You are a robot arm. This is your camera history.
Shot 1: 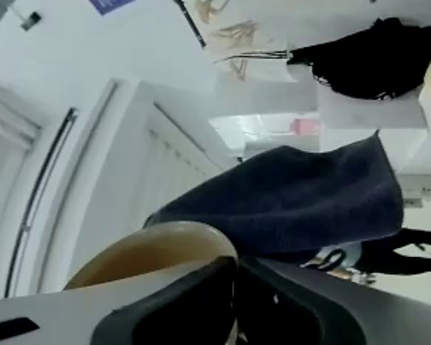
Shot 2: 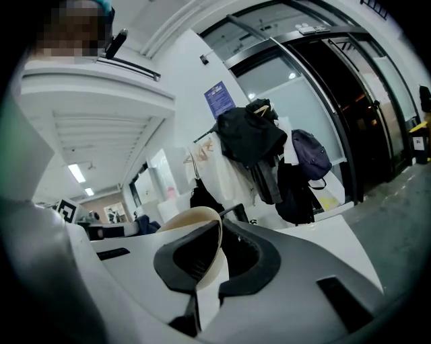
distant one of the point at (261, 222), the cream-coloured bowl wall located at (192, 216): the point at (261, 222)
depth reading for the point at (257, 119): 64.0 centimetres
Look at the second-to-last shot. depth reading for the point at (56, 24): 116.6 centimetres
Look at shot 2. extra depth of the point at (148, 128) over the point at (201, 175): 76.3 centimetres
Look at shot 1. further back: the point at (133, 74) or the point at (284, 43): the point at (133, 74)
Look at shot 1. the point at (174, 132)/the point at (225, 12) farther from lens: the point at (174, 132)
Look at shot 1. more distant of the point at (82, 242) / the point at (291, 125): the point at (82, 242)
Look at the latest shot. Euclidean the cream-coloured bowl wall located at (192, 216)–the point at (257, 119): 72.6 centimetres
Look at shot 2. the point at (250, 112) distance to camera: 68.8 centimetres
